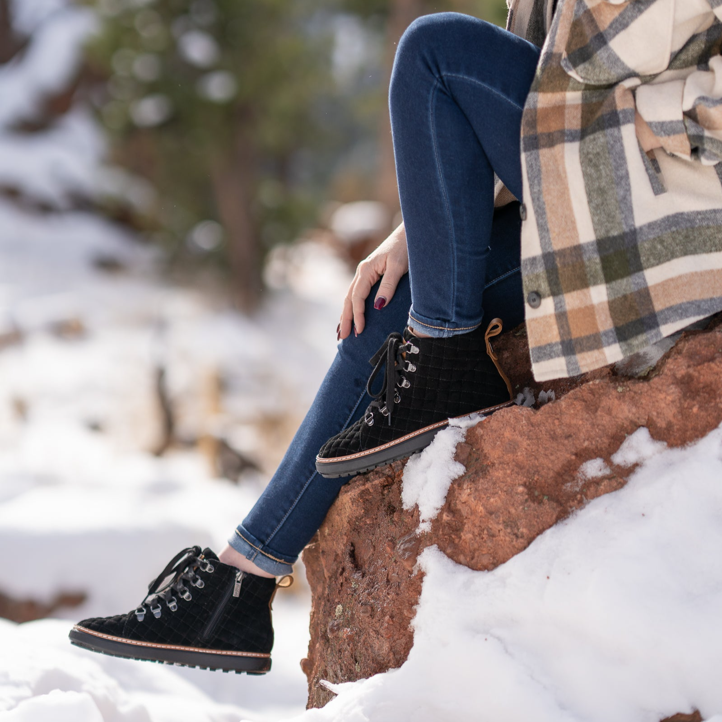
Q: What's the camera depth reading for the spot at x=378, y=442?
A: 4.4 ft
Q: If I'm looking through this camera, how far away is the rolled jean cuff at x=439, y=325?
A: 4.3 ft
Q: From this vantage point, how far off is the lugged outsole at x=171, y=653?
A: 4.7 ft
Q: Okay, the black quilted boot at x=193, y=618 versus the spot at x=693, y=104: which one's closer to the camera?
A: The spot at x=693, y=104
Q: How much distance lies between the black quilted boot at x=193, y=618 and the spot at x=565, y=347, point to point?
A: 2.1 ft
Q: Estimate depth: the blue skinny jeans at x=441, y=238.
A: 4.2 ft
